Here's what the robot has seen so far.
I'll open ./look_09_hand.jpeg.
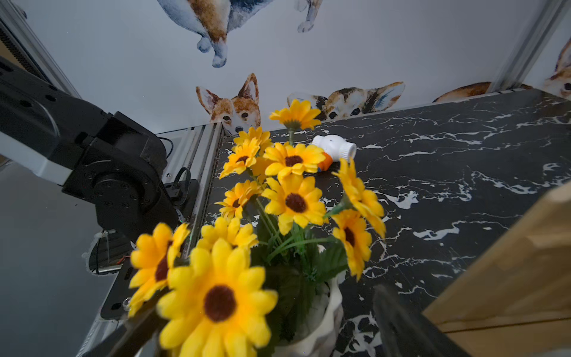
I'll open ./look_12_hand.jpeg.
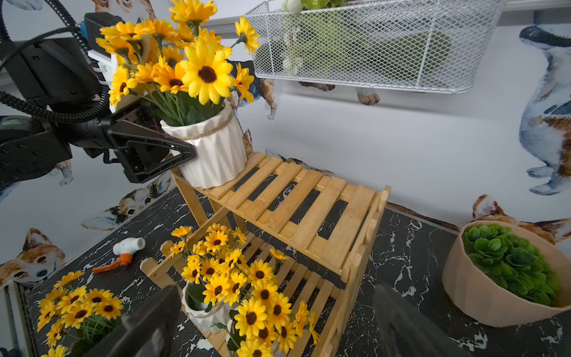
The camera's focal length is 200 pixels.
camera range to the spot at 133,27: 18 centimeters
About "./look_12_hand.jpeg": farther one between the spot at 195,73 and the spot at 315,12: the spot at 315,12
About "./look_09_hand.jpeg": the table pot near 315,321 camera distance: 13 centimeters
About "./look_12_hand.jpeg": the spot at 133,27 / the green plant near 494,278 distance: 54 centimeters
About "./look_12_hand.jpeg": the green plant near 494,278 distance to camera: 30 centimeters
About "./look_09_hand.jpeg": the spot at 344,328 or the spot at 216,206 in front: the spot at 344,328
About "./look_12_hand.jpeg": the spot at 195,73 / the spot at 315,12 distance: 26 centimeters
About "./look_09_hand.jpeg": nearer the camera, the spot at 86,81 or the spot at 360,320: the spot at 360,320
